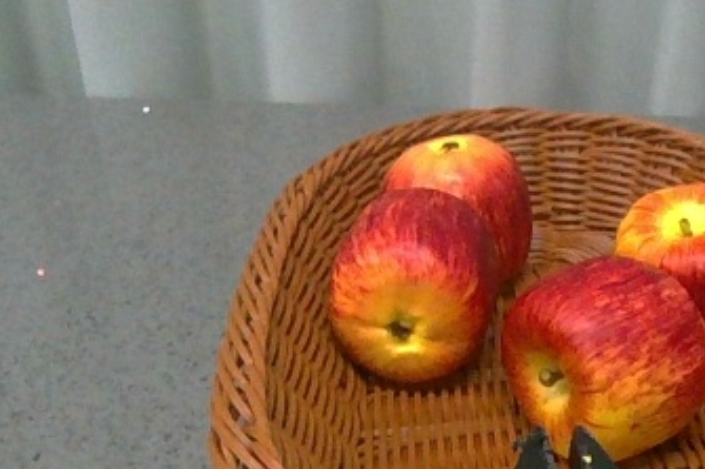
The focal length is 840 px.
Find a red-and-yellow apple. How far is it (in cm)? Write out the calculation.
Location: (470, 167)
Edge pixels: (417, 145), (531, 235)
Apparent size = √((531 − 417)² + (235 − 145)²) = 145 px
Physical size ≈ 6.5 cm
Distance = focal length × physical size / apparent size = 840 × 6.5 / 145 = 37.7 cm
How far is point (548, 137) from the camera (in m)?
0.445
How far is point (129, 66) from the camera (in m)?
0.658
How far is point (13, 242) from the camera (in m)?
0.452
